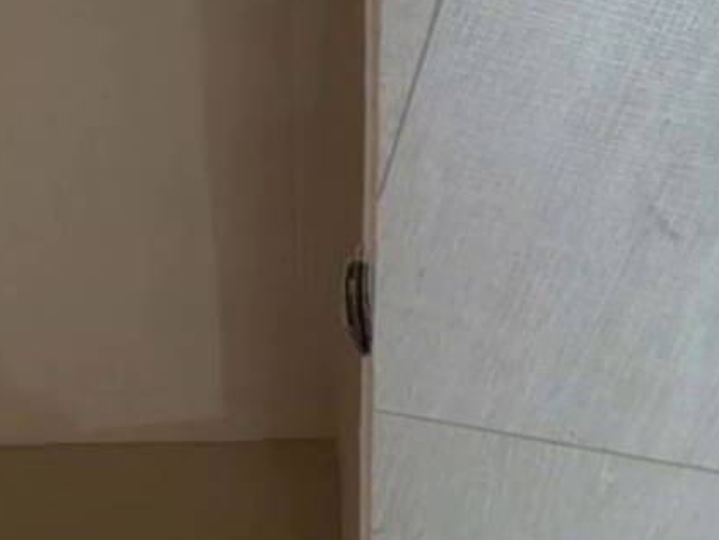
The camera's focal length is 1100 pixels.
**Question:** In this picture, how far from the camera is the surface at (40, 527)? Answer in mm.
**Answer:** 409 millimetres

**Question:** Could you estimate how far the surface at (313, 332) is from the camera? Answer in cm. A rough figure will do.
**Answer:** 43 centimetres

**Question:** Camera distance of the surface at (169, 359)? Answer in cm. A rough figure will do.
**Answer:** 44 centimetres

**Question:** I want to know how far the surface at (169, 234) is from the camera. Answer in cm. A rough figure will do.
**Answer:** 41 centimetres

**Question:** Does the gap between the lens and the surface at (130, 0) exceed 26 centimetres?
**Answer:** Yep

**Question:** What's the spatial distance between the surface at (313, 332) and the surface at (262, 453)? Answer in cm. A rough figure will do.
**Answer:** 6 centimetres

